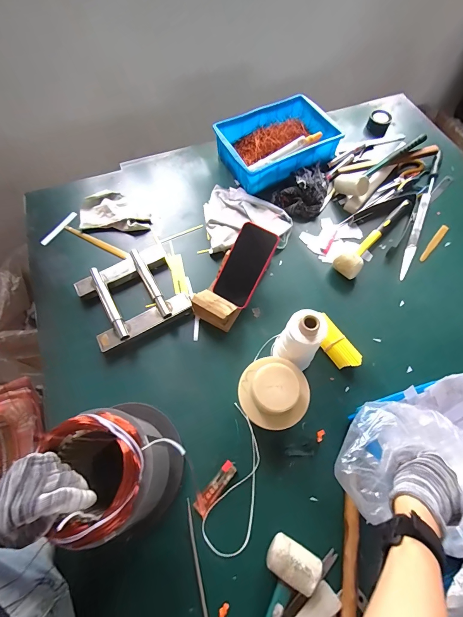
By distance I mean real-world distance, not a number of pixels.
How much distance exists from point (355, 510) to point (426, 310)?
413 mm

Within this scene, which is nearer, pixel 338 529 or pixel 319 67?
pixel 338 529

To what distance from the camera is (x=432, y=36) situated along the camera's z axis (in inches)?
47.32

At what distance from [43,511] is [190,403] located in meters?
0.281

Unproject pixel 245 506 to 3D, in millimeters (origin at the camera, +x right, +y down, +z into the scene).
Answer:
(23, 320, 505)

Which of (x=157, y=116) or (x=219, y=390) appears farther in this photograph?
(x=157, y=116)

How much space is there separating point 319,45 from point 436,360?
1.368 meters

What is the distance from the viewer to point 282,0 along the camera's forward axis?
1.079 m

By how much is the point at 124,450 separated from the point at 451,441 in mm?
491

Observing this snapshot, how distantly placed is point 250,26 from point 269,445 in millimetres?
1441

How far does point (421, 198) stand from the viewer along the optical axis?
74.6 centimetres

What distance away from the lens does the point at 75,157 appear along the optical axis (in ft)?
4.486

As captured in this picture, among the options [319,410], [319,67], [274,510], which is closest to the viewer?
[274,510]

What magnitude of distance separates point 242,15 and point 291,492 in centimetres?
149.3

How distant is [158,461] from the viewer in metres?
0.477

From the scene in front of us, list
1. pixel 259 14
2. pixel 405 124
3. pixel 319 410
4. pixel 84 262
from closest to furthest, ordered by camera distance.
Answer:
pixel 319 410 < pixel 84 262 < pixel 405 124 < pixel 259 14

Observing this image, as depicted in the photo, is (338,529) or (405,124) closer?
(338,529)

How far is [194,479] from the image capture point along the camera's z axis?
0.519m

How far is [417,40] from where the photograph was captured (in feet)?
3.994

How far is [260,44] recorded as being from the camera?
47.49 inches

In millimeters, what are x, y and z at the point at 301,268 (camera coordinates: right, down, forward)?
(160, -91, 690)

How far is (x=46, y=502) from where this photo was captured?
1.065 feet

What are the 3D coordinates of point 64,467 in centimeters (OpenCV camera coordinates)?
(-19.5, 18.5, 36.5)
